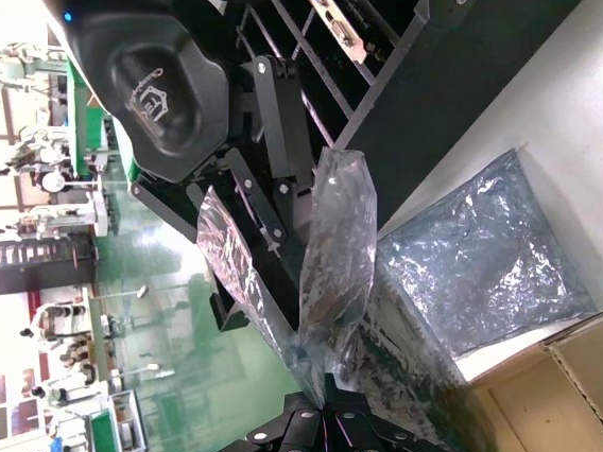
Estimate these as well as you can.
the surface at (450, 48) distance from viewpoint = 323 mm
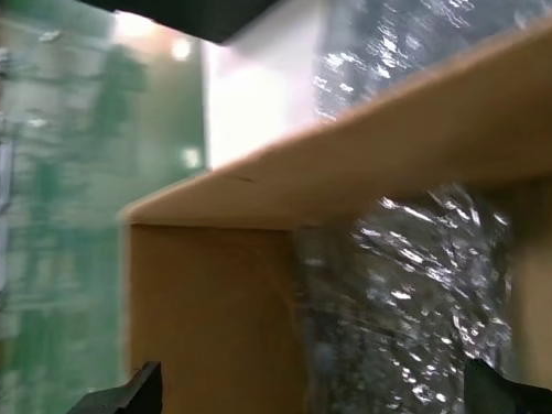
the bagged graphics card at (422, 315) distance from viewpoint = 263 mm
